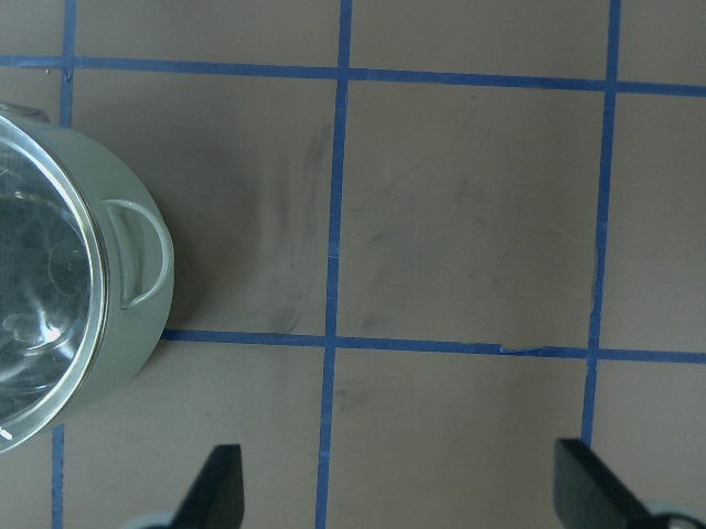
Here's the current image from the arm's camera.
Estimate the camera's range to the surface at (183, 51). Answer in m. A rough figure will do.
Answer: 0.45 m
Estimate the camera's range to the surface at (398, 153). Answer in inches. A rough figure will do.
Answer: 18 in
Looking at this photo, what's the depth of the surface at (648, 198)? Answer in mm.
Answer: 453 mm
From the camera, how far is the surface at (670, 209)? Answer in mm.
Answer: 454 mm
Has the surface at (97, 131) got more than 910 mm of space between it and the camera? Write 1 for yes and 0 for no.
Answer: 0
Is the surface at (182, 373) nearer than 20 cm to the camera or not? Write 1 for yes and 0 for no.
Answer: 0
